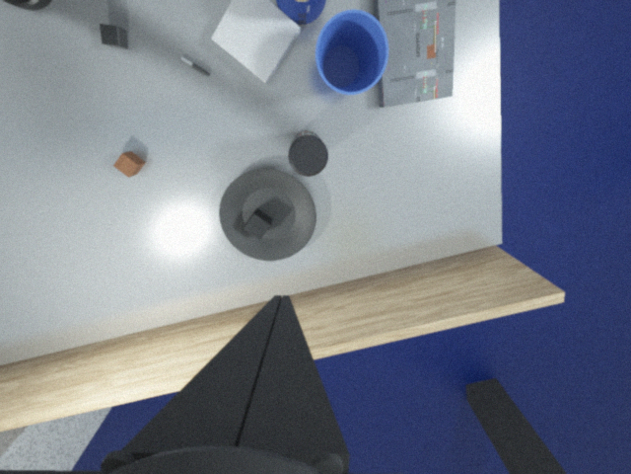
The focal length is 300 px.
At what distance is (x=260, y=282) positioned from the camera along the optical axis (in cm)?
61.1

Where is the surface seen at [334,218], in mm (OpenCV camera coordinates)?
(36, -34, 565)

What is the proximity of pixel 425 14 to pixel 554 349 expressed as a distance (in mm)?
2329

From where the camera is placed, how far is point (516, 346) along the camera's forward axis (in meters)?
1.94

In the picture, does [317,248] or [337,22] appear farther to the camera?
[317,248]

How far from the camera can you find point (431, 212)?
57.0 cm

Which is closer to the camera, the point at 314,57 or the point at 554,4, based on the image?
the point at 314,57

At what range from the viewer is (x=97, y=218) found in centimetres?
54.5

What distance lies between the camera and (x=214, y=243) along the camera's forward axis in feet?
1.88

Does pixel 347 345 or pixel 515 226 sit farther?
pixel 515 226

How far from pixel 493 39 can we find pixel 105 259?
2.531 feet

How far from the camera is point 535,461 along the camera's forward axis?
1.56m

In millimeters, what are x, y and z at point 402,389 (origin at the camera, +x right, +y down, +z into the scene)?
(593, 1035, 2037)

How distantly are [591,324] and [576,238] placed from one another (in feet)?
2.18

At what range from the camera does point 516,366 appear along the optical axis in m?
2.00

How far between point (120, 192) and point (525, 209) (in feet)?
5.87

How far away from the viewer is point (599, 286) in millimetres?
1788
